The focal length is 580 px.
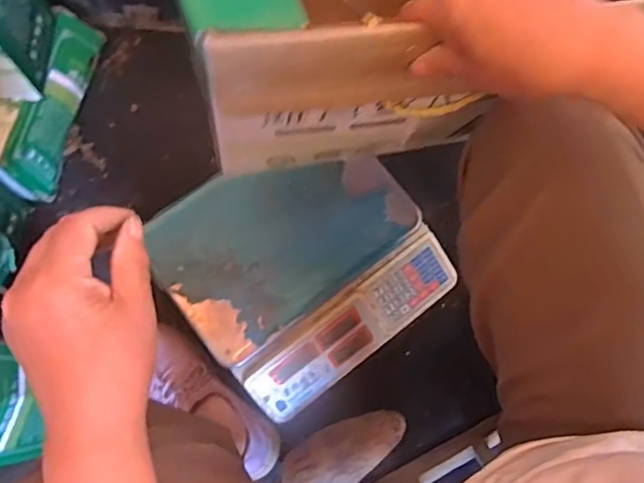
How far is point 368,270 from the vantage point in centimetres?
76.6

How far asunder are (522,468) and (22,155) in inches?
28.41

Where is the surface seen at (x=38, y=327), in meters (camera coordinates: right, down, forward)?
(-0.139, 0.042, 0.292)

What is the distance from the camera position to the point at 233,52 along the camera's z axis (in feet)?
1.093

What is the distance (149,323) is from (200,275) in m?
0.444

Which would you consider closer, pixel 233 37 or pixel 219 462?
pixel 233 37

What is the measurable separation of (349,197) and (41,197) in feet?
1.500

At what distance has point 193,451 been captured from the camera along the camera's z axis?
1.401 feet

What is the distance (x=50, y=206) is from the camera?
893mm

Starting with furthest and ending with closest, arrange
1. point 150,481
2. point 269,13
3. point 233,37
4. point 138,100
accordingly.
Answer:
point 138,100
point 269,13
point 233,37
point 150,481

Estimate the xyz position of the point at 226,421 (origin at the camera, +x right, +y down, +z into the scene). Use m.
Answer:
(-0.113, 0.215, 0.689)

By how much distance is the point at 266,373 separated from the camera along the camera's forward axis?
2.459 feet

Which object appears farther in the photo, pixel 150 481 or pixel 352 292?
pixel 352 292

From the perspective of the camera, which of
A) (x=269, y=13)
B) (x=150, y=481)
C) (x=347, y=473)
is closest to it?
(x=150, y=481)

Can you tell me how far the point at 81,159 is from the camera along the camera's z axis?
0.901 m

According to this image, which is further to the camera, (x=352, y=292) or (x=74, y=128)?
(x=74, y=128)

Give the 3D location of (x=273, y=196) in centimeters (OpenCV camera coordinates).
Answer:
(-6.4, -5.9, 78.3)

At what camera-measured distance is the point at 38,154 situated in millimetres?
829

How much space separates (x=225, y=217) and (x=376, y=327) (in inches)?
9.98

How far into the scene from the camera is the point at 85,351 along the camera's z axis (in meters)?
0.293

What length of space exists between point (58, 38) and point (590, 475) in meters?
0.839

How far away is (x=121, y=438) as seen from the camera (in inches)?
11.49

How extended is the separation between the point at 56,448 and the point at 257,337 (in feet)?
1.455
